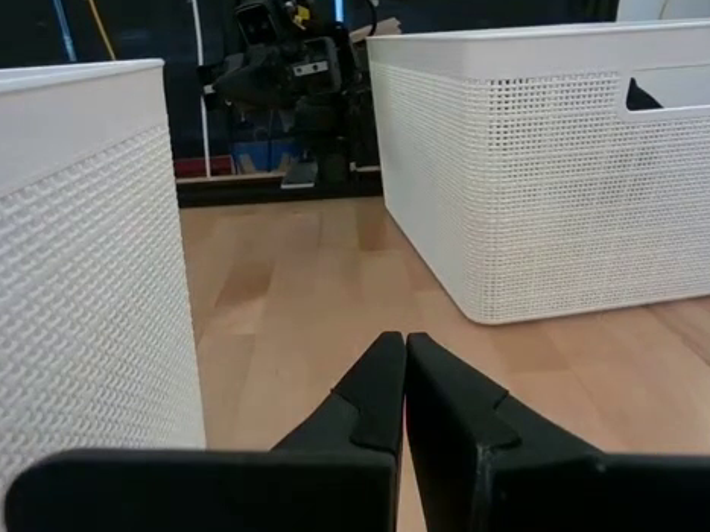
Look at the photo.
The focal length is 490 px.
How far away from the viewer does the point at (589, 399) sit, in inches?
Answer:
Roughly 13.0 inches from the viewpoint.
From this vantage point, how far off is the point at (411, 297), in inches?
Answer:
Estimated at 18.4 inches.
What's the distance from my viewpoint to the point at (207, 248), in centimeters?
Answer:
Roughly 59.3 centimeters.
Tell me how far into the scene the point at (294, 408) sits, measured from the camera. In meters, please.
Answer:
Roughly 0.335 meters.
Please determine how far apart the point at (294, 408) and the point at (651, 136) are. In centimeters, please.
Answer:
Around 30.9 centimeters.
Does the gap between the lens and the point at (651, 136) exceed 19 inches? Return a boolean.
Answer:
false
